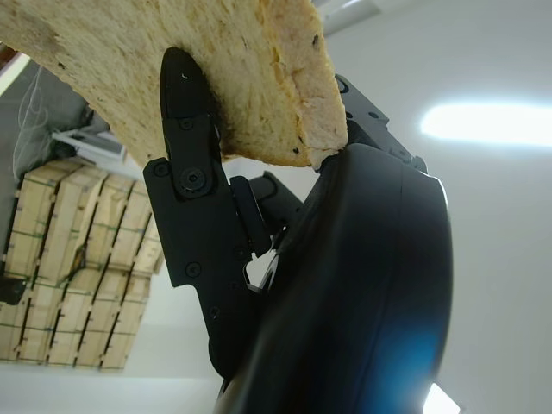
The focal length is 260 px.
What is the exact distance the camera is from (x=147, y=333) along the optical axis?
3.38 metres

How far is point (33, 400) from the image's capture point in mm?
2655

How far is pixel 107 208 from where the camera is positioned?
9.353 ft

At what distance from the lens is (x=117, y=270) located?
121.32 inches

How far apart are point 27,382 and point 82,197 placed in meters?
2.18

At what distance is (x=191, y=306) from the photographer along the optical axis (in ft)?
11.96

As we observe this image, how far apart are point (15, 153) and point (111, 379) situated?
2747 millimetres

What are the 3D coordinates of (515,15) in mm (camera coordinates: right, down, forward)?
(1711, -1306, 1712)

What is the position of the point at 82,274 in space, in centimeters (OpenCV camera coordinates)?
(-205.5, 77.9, 284.9)

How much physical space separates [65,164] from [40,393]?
2516 mm

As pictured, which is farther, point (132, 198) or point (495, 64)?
point (132, 198)

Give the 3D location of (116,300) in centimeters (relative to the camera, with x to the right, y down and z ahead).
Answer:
(-177.4, 112.7, 302.5)

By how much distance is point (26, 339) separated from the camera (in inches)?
105.12

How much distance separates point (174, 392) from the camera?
3.37 metres

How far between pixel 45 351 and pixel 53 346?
97 millimetres

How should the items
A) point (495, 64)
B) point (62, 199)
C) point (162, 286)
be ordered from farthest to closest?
point (162, 286) → point (62, 199) → point (495, 64)

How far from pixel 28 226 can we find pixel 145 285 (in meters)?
1.35

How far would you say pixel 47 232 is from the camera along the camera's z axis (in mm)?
2465

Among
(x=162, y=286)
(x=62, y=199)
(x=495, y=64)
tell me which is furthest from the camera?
(x=162, y=286)

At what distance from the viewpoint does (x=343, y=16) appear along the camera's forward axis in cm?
305.8

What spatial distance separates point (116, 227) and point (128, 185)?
1.603 ft

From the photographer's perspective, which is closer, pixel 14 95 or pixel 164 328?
pixel 14 95
